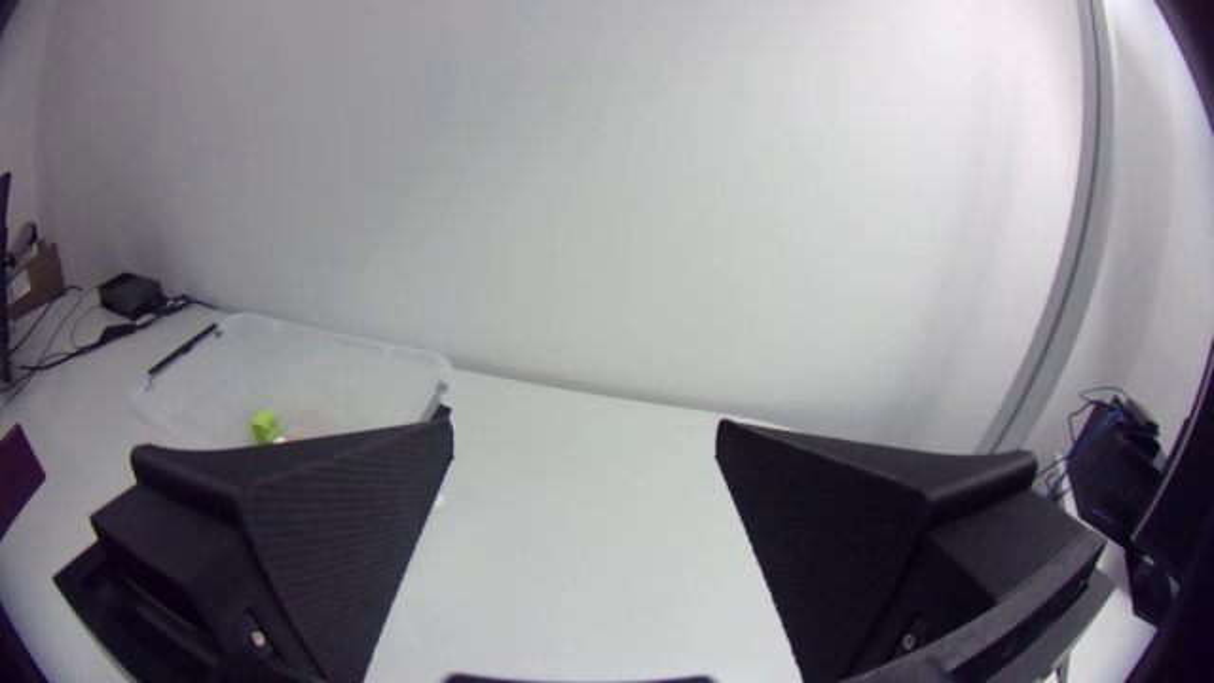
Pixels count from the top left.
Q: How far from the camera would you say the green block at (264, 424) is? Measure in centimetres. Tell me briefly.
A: 37.2 cm from the camera.
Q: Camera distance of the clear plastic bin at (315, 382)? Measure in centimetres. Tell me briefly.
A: Roughly 37.8 cm from the viewpoint.
